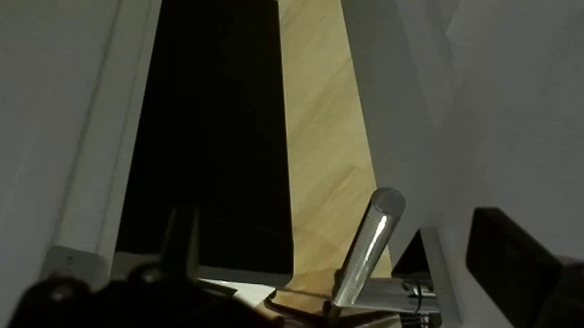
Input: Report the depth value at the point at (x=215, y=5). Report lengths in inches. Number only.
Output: 42.4
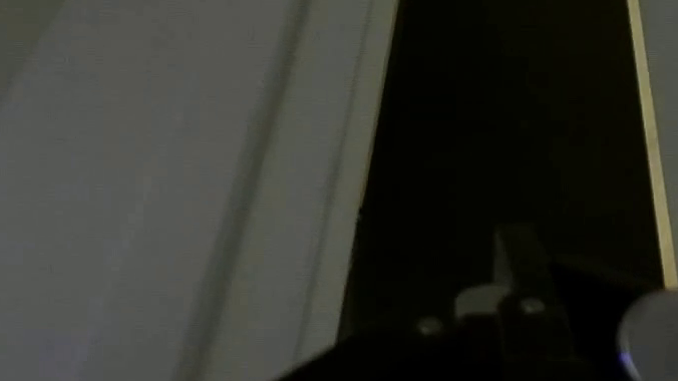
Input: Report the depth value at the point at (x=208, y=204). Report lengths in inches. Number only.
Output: 10.8
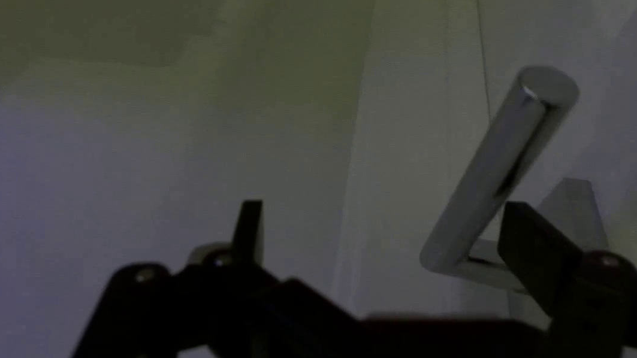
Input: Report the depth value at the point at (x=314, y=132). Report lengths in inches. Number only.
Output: 14.4
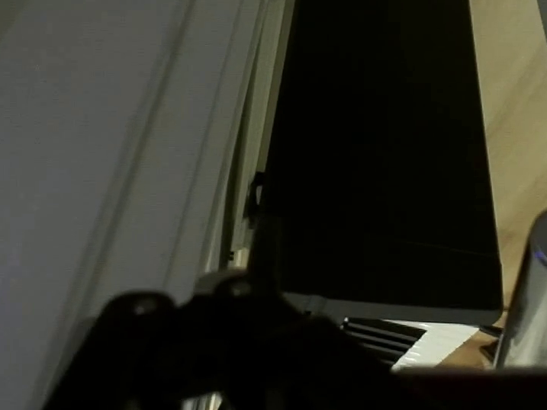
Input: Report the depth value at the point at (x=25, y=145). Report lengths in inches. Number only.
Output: 11.7
